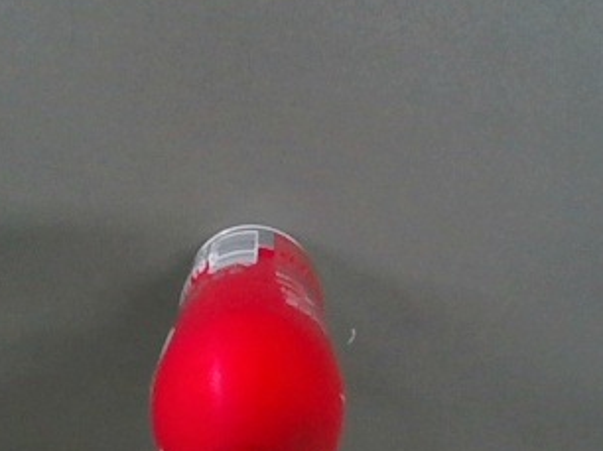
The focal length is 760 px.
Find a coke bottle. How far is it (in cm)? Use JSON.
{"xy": [247, 385], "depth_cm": 17.2}
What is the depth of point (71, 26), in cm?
28.1
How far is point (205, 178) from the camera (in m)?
0.296
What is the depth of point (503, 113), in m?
0.294
